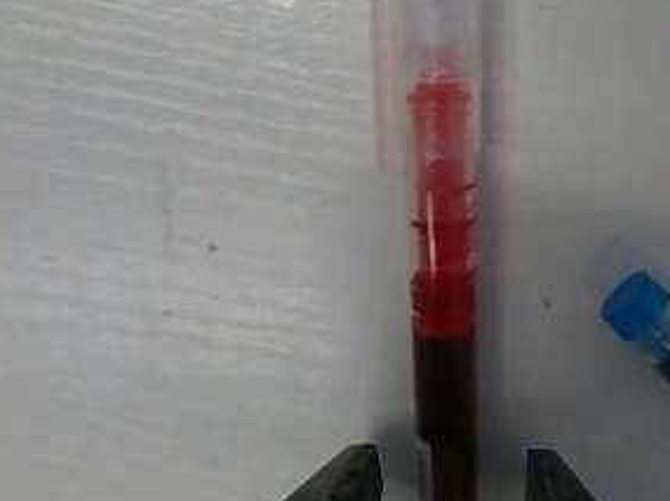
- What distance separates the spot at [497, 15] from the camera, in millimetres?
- 124 mm
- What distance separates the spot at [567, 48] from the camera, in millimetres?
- 123 mm
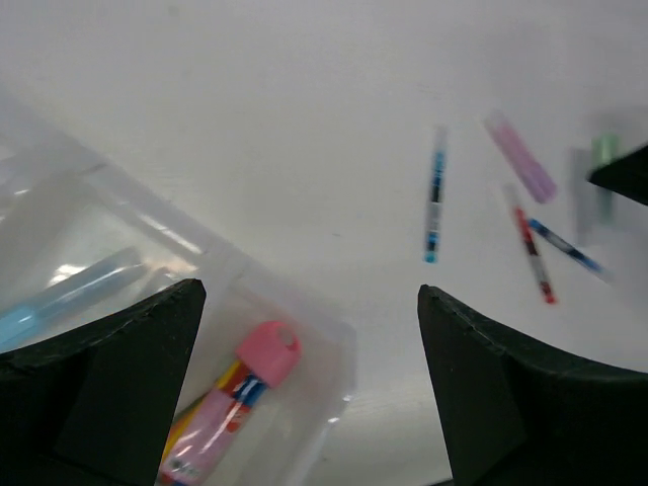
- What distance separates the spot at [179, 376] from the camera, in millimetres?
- 129 mm
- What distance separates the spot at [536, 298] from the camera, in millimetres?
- 433 mm
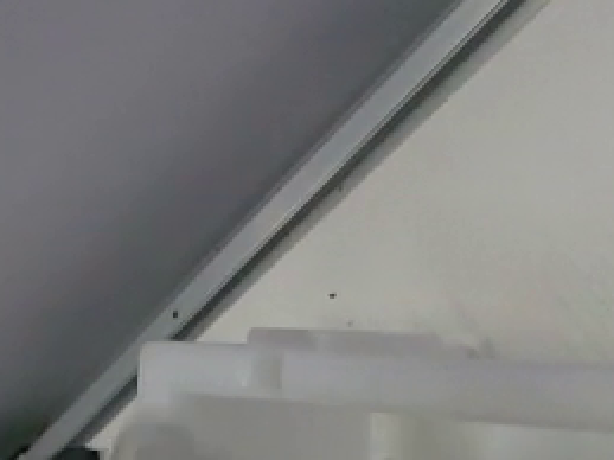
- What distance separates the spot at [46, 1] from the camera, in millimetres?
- 224 mm
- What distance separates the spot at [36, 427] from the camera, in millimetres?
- 371 mm
